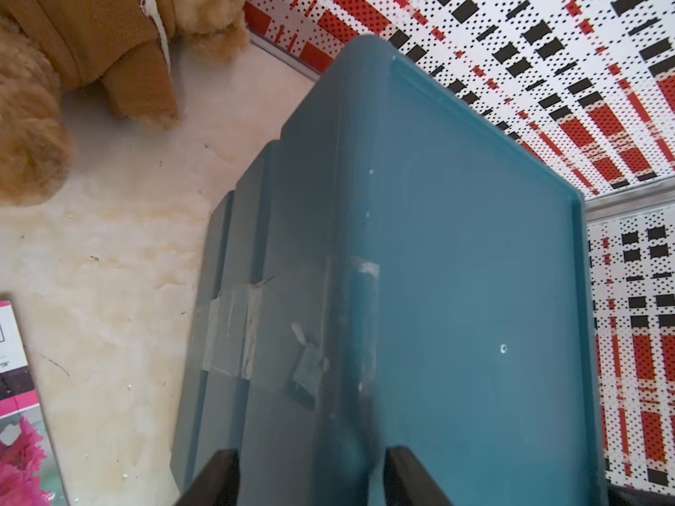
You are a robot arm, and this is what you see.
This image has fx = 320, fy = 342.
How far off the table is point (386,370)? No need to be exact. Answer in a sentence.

Its height is 0.22 metres.

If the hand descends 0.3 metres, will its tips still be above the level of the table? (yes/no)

no

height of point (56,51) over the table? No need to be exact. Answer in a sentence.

Its height is 0.06 metres.

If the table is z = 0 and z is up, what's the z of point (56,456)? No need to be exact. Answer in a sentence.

Its height is 0.00 metres.

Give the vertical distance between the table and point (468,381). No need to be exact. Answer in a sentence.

It's 0.22 metres up.

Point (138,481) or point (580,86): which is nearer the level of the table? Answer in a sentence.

It's point (138,481).

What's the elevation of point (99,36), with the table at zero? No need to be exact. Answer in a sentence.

Its height is 0.06 metres.

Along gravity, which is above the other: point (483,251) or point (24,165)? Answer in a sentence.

Point (483,251) is higher.

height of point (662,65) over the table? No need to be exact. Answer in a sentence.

Its height is 0.23 metres.

